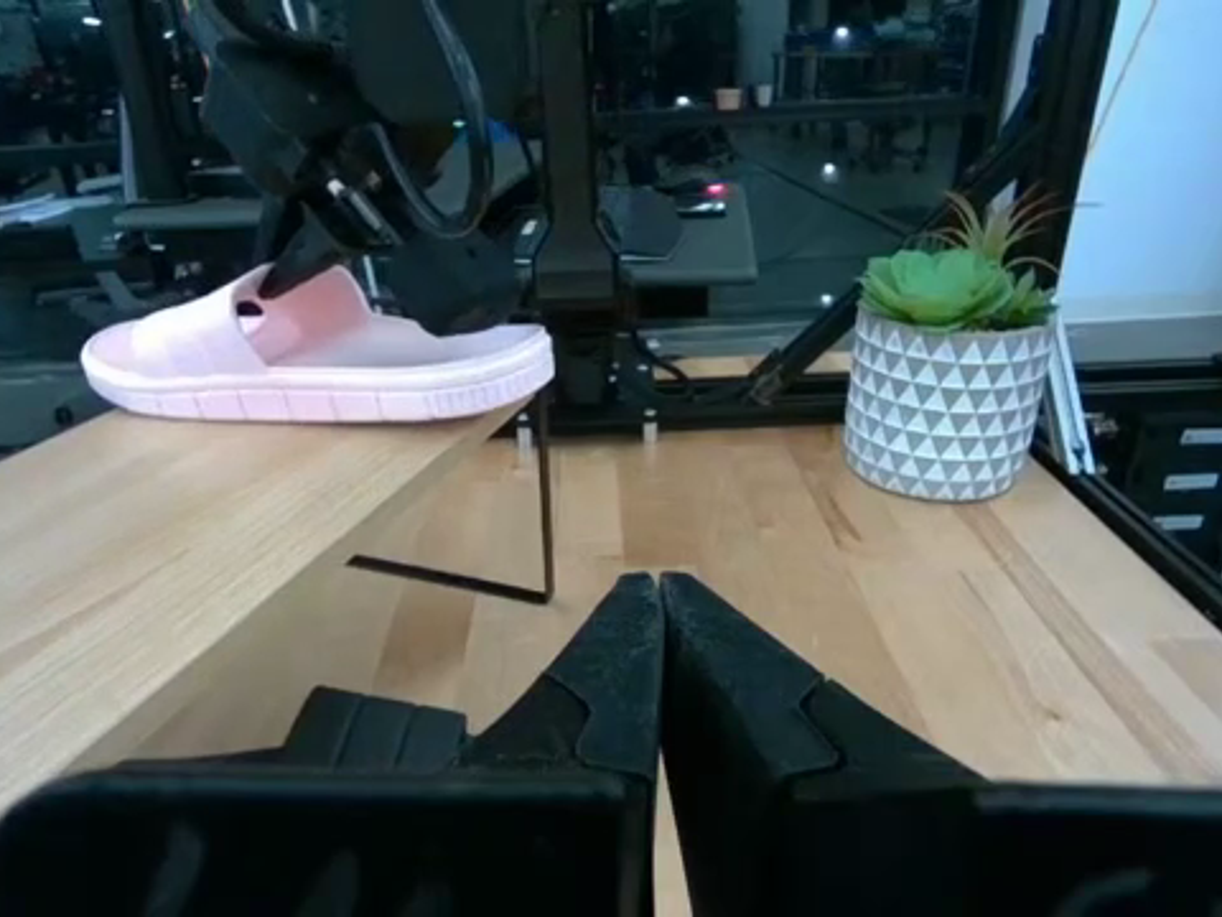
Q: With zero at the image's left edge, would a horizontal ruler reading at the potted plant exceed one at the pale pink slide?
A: yes
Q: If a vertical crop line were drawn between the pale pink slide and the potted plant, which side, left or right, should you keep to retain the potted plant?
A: right
